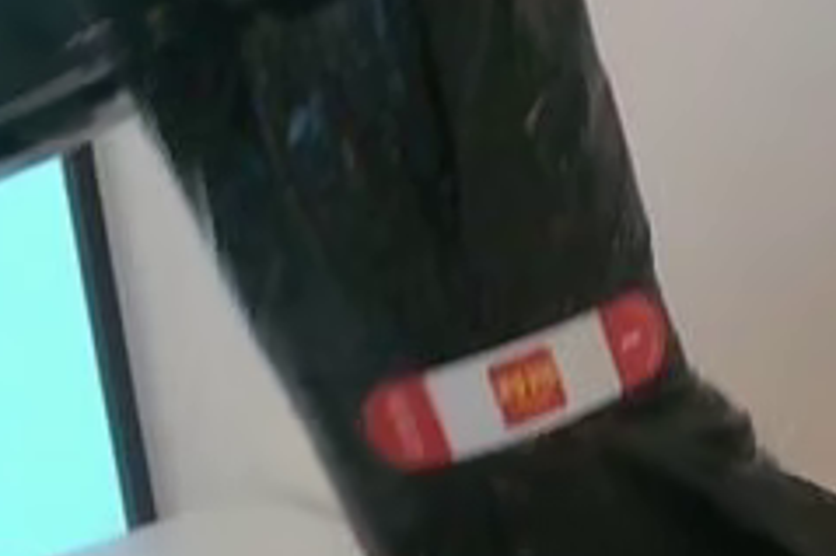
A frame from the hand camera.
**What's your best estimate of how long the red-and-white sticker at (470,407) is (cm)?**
around 3.7 centimetres

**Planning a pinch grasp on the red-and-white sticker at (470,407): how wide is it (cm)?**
My estimate is 1.2 centimetres.

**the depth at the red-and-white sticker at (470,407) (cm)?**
It's roughly 15.8 centimetres from the lens.

